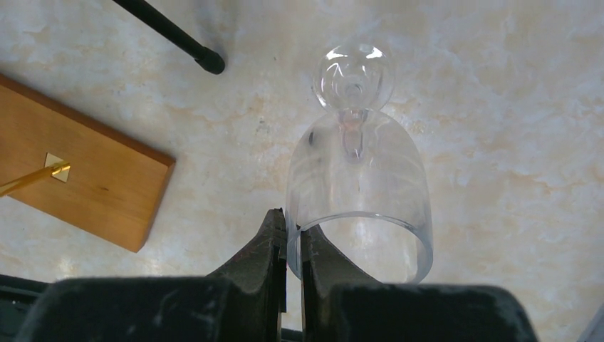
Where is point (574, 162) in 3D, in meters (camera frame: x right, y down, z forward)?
(0.270, -0.010, 0.301)

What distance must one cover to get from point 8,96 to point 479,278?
52.8 cm

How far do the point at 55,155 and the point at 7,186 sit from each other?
2.11 inches

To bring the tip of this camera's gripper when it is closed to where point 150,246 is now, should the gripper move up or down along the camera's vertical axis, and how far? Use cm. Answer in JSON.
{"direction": "down", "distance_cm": 6.7}

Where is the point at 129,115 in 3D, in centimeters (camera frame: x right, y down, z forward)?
(-17.6, -5.9, 31.0)

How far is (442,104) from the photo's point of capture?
11.38 inches

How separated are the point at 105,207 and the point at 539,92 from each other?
447mm

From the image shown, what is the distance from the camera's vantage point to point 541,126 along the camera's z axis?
29.1 cm

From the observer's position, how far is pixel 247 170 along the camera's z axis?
32.4 centimetres

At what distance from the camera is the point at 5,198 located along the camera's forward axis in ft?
1.163

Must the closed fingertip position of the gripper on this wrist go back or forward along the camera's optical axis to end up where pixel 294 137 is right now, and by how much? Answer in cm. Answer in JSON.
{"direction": "forward", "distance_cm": 15.9}

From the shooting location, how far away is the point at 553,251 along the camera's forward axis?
33.6 centimetres

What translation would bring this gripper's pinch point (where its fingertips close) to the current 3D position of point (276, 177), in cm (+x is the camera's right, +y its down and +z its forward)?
(-2.3, -1.6, 17.5)

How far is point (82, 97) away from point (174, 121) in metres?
0.095

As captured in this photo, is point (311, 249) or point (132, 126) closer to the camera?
point (311, 249)

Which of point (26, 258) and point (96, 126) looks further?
point (26, 258)

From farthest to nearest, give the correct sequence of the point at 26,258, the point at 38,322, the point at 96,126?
the point at 26,258 → the point at 96,126 → the point at 38,322

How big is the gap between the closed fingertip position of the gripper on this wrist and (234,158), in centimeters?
18.7

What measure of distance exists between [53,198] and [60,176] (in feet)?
0.099

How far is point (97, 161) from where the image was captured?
0.309m

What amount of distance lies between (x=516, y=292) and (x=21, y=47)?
58.7 centimetres

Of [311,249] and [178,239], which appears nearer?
[311,249]

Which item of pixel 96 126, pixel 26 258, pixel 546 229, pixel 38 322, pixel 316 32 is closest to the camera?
pixel 38 322

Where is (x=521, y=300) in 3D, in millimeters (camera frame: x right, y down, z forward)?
(260, 151, 362)

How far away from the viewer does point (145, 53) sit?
0.946 ft

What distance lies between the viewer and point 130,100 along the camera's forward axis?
0.305 meters

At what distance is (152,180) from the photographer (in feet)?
1.025
